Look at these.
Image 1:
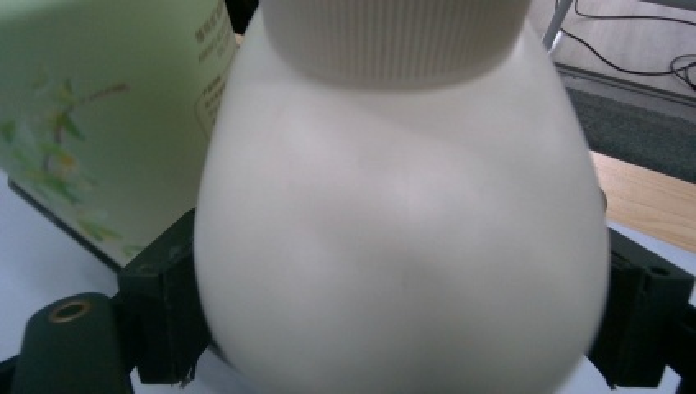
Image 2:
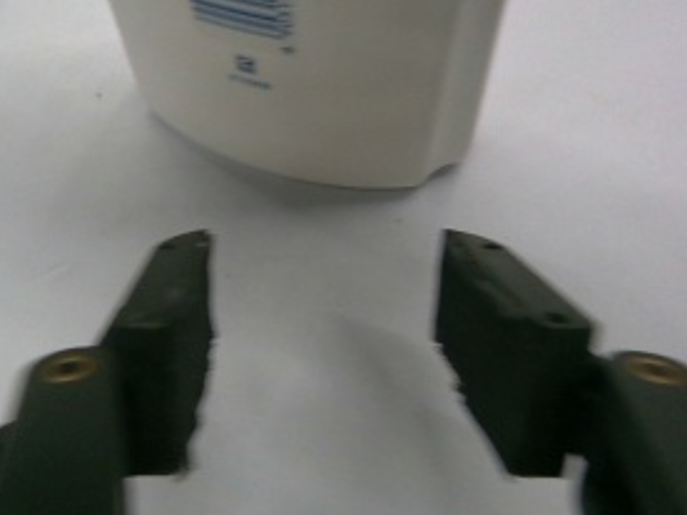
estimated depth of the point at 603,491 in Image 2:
6.9 cm.
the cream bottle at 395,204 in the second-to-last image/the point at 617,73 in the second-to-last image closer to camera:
The cream bottle at 395,204 in the second-to-last image.
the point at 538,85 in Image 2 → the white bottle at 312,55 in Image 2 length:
9.0 cm.
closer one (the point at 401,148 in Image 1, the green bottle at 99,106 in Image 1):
The point at 401,148 in Image 1.
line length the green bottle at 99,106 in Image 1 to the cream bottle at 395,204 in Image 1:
7.2 cm.
